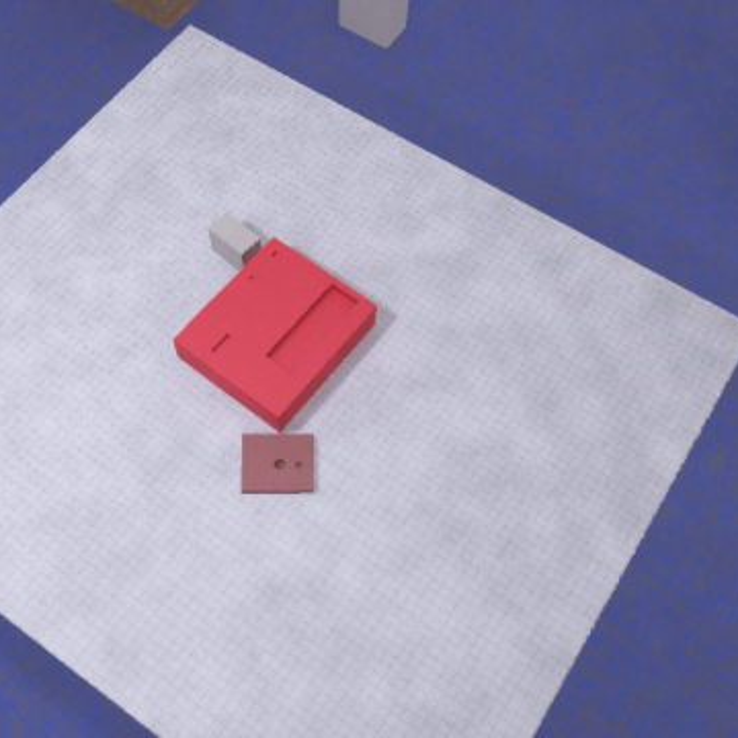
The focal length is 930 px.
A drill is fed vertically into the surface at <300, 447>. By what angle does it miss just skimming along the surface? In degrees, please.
90
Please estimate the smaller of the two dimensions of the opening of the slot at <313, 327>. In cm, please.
4.3
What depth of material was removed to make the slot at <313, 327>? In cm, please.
1.4
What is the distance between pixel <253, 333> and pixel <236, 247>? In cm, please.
12.8
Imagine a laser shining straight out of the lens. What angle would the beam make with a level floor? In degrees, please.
63
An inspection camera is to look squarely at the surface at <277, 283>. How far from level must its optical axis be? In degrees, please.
90
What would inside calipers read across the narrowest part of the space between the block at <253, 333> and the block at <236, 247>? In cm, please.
1.0
